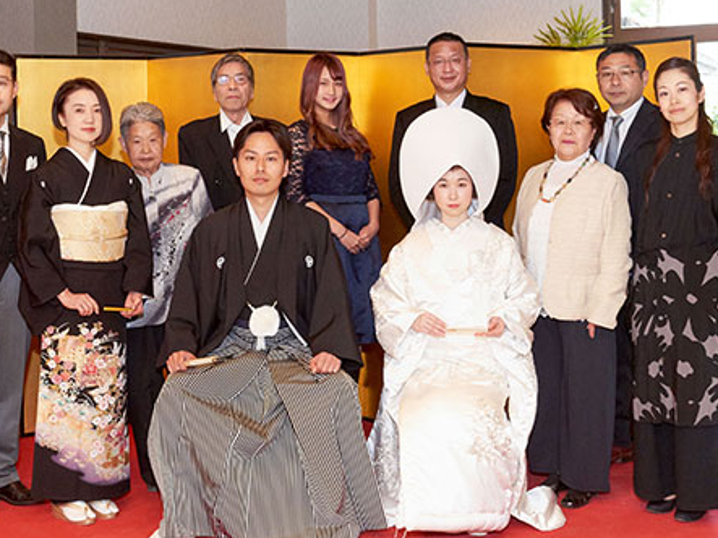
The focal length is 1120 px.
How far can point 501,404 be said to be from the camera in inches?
145

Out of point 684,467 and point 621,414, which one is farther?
point 621,414

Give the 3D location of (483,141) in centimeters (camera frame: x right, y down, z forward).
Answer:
(44, -45, 395)

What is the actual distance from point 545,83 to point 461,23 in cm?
367

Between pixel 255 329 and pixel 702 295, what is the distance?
152 centimetres

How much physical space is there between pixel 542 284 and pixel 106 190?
1.60 m

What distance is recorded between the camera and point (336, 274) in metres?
3.84

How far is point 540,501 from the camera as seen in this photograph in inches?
153

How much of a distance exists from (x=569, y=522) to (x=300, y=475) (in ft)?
3.21

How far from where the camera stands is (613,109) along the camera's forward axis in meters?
4.52

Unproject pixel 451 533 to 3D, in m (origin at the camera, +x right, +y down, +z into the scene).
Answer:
(0.30, 0.87, 3.71)

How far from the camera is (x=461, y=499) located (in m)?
3.52

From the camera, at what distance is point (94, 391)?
3876mm

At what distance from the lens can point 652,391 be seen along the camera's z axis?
3.92 metres

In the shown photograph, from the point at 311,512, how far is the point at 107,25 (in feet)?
15.0

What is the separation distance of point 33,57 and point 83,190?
155cm

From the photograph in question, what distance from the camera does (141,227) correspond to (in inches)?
158

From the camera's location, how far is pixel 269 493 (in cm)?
363

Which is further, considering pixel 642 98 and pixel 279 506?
pixel 642 98

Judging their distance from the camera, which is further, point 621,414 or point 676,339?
point 621,414

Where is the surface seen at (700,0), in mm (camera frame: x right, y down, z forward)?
(2511, -1974, 8292)
